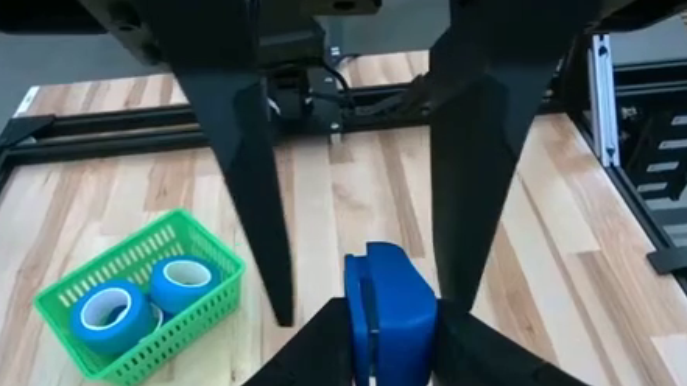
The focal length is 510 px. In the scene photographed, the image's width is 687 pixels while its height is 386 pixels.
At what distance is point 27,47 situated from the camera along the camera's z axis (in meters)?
2.696

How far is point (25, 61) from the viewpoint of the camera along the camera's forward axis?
2586 millimetres

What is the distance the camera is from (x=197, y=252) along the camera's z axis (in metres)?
0.500

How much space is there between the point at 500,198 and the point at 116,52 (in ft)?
9.340

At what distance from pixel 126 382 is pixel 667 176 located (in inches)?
30.45

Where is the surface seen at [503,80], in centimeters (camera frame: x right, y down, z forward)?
(3.4, -2.3, 10.7)

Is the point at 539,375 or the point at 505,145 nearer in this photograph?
the point at 539,375

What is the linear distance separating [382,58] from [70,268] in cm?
51.9

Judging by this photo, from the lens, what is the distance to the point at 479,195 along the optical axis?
111 mm

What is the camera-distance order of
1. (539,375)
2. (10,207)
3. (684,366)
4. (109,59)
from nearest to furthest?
(539,375) < (684,366) < (10,207) < (109,59)

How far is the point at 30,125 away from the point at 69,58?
2.201 metres

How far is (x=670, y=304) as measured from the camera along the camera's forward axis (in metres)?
0.453

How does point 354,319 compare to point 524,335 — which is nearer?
point 354,319

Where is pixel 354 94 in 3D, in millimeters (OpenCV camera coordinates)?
(15, -131, 687)

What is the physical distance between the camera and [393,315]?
8.9cm

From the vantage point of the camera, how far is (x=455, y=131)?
0.119m

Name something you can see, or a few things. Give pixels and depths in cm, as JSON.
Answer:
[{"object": "smaller blue stapler", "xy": [387, 321], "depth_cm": 8.8}, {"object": "green basket", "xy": [137, 308], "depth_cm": 42.3}]

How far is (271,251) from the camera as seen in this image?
10.6 cm
